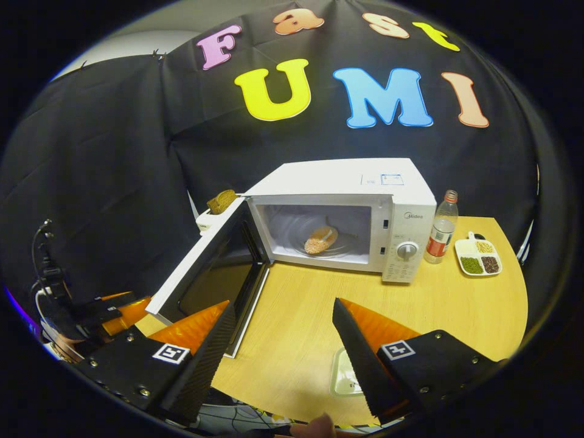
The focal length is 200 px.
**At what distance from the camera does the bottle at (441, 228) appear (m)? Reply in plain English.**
The depth is 0.361 meters.

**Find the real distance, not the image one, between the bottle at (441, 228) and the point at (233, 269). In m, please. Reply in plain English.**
~0.481 meters

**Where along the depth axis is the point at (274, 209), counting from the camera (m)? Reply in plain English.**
Roughly 0.567 meters from the viewpoint.

